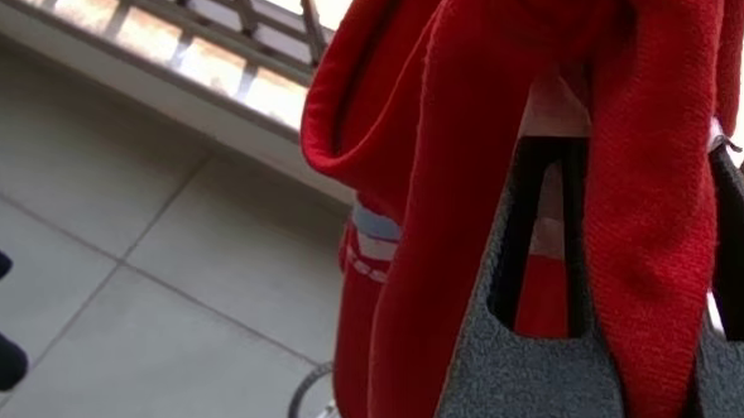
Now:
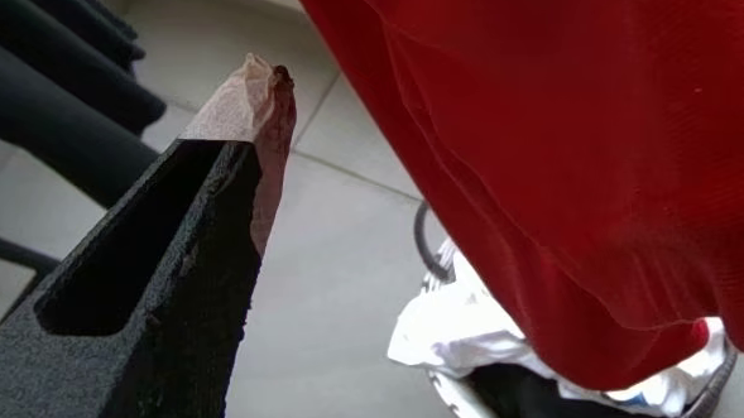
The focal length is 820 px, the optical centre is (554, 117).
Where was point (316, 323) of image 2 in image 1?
out of view
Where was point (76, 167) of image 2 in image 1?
out of view
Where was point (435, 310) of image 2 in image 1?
out of view
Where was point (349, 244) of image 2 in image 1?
[179, 380]
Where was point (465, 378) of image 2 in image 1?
out of view
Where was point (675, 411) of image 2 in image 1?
out of view
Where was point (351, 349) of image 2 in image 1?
out of view
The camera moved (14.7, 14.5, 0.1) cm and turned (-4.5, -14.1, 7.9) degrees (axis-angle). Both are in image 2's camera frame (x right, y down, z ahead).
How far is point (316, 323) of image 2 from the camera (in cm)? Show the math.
Match in image 1: out of view, so can't triangulate
Depth by eye ≈ 134.8 cm
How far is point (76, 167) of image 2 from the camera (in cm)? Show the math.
Match in image 1: out of view, so can't triangulate
Depth by eye ≈ 82.0 cm
